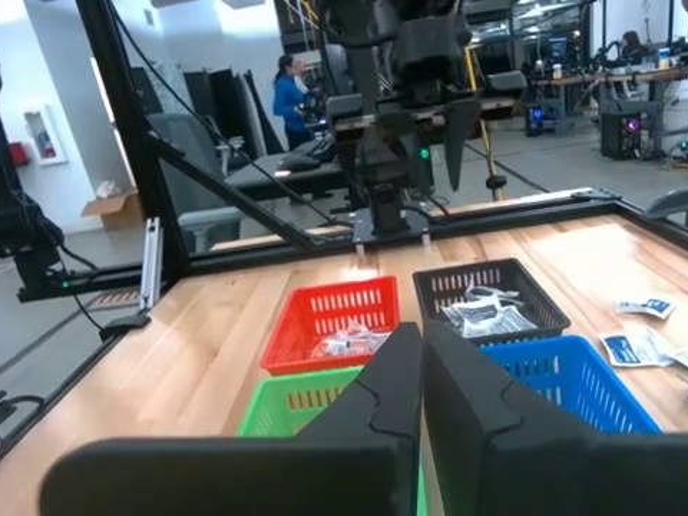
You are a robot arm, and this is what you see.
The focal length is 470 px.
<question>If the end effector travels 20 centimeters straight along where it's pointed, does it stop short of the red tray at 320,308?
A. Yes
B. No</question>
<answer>A</answer>
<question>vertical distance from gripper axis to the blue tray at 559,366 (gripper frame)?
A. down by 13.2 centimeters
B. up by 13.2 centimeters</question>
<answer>A</answer>
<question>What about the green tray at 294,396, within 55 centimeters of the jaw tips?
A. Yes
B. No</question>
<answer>A</answer>
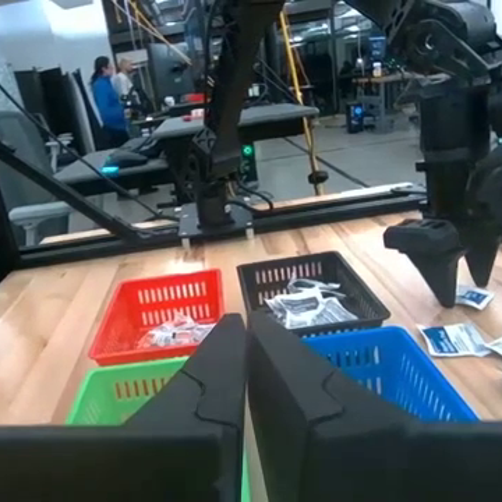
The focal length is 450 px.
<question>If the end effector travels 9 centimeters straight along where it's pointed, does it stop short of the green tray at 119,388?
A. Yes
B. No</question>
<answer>A</answer>
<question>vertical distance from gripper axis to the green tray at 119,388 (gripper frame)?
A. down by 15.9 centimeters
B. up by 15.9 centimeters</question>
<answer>A</answer>
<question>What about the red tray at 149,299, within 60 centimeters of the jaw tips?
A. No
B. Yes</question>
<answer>B</answer>
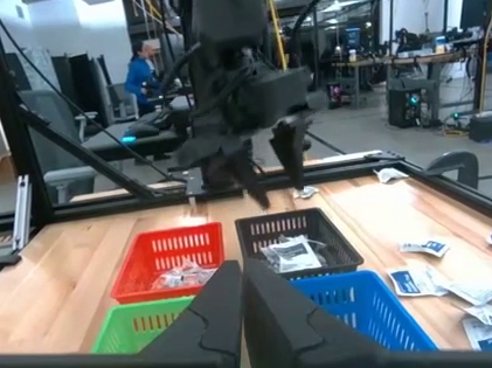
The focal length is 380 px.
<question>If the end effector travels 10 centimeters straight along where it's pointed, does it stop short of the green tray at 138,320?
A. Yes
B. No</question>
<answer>A</answer>
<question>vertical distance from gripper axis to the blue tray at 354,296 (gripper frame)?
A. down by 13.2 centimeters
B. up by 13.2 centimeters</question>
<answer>A</answer>
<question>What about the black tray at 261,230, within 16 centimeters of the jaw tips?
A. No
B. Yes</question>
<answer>A</answer>
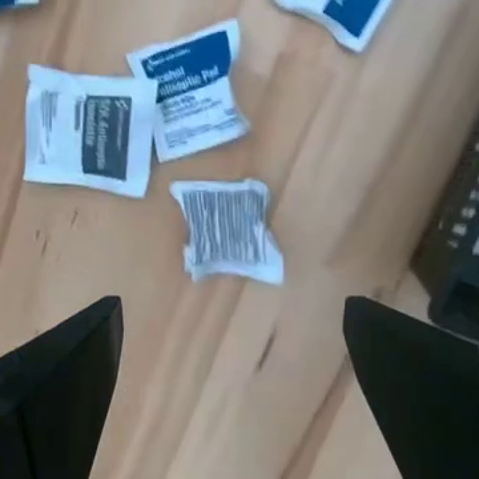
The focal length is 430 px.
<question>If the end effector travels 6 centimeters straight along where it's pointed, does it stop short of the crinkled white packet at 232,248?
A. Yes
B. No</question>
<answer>A</answer>
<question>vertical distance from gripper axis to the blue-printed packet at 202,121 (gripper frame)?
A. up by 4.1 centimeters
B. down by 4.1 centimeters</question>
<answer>A</answer>
